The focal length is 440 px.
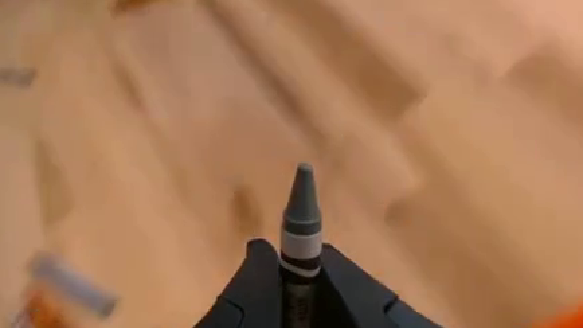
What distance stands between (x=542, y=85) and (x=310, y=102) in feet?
0.499

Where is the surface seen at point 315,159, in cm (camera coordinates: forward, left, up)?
(31.1, -1.6, 0.3)

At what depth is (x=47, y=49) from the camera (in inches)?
17.50

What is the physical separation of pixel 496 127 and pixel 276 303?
25.8 cm

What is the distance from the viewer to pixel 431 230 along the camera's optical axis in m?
0.270

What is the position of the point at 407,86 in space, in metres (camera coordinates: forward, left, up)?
(0.318, -0.082, 0.054)

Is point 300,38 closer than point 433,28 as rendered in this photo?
No

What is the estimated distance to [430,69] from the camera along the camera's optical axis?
0.320 m

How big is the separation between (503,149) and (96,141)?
315mm

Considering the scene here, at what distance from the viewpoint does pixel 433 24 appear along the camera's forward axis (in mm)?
336

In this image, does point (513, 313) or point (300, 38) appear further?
point (300, 38)

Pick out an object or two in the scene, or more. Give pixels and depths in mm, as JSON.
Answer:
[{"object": "grey crayon", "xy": [298, 234], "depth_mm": 86}]

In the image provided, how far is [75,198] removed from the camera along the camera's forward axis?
0.349m

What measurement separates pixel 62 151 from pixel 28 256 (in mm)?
95

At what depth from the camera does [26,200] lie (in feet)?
1.188

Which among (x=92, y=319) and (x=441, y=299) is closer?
(x=441, y=299)

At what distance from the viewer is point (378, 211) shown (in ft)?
0.929

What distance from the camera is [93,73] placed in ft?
1.345
